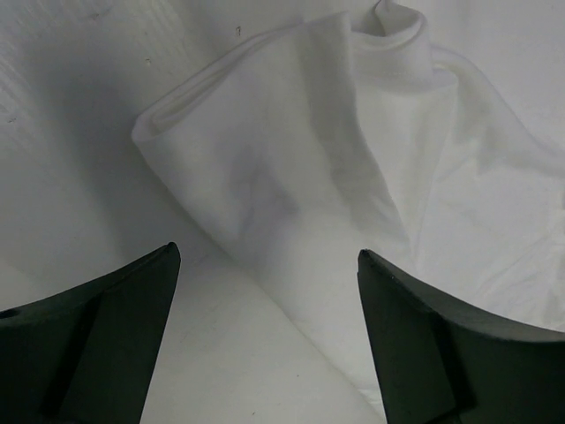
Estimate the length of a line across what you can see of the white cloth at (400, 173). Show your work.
Actual size: about 19.3 cm
Edges: (272, 298), (491, 87)
Size in the image = sqrt((491 - 272)^2 + (298 - 87)^2) = 304 px
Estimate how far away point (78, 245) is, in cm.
15.8
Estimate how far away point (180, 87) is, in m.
0.144
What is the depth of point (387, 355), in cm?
10.8
